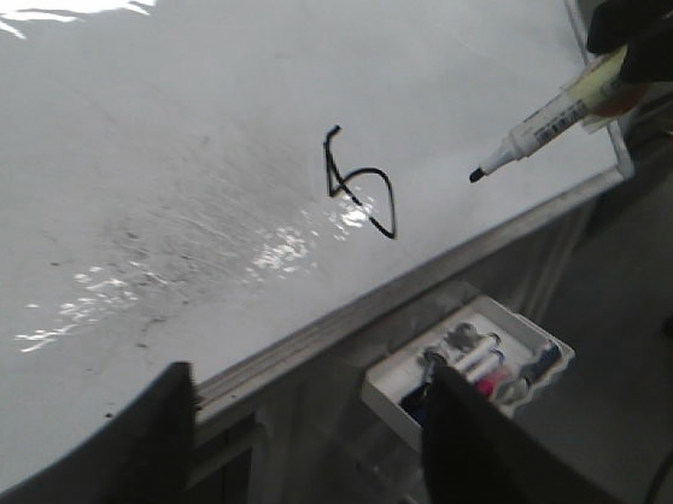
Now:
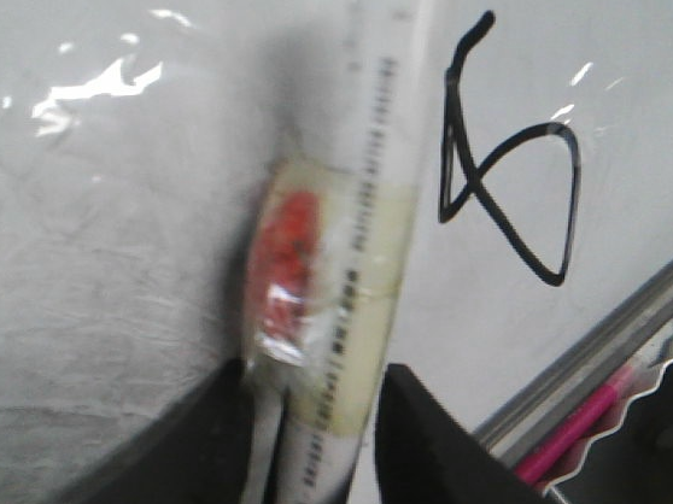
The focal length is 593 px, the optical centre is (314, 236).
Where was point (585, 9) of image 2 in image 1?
[378, 130]
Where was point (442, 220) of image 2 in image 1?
[331, 195]
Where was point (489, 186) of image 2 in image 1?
[349, 187]
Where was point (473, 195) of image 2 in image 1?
[342, 189]
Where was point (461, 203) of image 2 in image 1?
[338, 191]
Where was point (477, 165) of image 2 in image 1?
[343, 178]
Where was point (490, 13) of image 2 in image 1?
[337, 126]
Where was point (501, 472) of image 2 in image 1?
on the gripper
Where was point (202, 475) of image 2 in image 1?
on the gripper
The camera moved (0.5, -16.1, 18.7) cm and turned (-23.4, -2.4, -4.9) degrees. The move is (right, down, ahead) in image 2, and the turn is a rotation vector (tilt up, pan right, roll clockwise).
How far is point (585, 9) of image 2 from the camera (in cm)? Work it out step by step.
In image 1: (378, 130)
Lens distortion: small
Corrected for the turn = (378, 130) rotated by (23.4, 2.4, 4.9) degrees = (440, -150)
Disparity in y = -150 - 9 = -159 px
Pixels from centre = -150 - 236 = -386 px
Depth = (focal length * move down - pixels from centre * move ahead) / disparity = (593 * (-16.1) - (-386) * 18.7) / (-159) = (-9547.3 - (-7218.2)) / (-159) = -2329.1 / (-159) = 14.6 cm
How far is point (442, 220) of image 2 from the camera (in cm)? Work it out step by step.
In image 1: (331, 195)
Lens distortion: small
Corrected for the turn = (331, 195) rotated by (23.4, 2.4, 4.9) degrees = (375, -68)
Disparity in y = -68 - 220 = -288 px
Pixels from centre = -68 - 236 = -304 px
Depth = (focal length * move down - pixels from centre * move ahead) / disparity = (593 * (-16.1) - (-304) * 18.7) / (-288) = (-9547.3 - (-5684.8)) / (-288) = -3862.5 / (-288) = 13.4 cm
